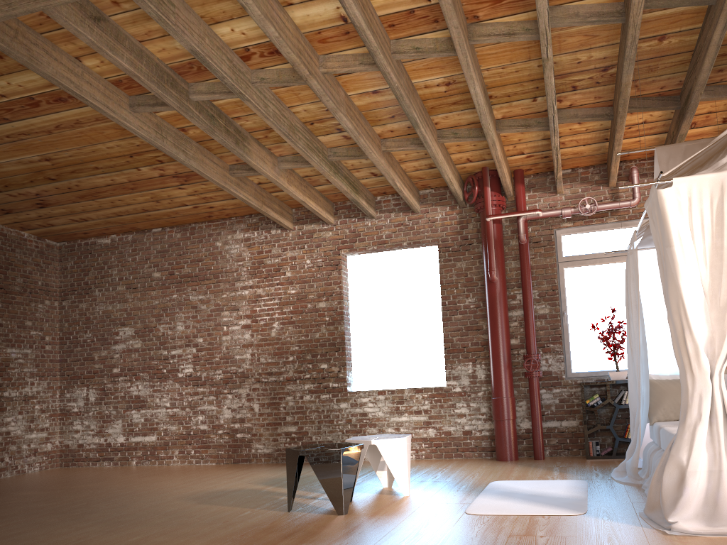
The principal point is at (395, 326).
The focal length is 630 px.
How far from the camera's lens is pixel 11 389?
8541 millimetres

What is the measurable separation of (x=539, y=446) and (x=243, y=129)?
4.62 metres

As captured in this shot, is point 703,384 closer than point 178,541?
Yes

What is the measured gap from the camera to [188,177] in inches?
284

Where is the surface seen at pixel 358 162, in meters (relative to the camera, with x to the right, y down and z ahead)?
(-0.41, -1.83, 7.00)

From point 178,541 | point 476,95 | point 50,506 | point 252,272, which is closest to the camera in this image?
point 178,541

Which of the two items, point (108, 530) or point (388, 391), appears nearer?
point (108, 530)

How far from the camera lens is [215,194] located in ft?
25.6

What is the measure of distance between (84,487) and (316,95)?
488 centimetres

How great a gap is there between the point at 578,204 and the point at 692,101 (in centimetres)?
214

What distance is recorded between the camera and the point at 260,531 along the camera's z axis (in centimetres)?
423

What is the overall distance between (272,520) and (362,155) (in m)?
3.82

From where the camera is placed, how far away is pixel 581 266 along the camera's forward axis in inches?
292

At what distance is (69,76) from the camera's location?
4.74m

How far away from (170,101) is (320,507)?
3.45 m

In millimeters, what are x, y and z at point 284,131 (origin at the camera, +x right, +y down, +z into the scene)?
(-993, -1741, 5589)

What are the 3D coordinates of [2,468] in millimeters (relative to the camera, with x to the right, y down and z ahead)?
(-5199, 1878, 8314)

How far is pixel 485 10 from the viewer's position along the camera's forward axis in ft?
14.6

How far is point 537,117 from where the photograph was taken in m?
6.10

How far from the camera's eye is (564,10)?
442cm

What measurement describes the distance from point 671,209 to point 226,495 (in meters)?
4.44

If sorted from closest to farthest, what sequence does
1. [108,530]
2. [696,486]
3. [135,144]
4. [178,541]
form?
[696,486]
[178,541]
[108,530]
[135,144]

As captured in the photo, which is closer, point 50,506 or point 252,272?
point 50,506
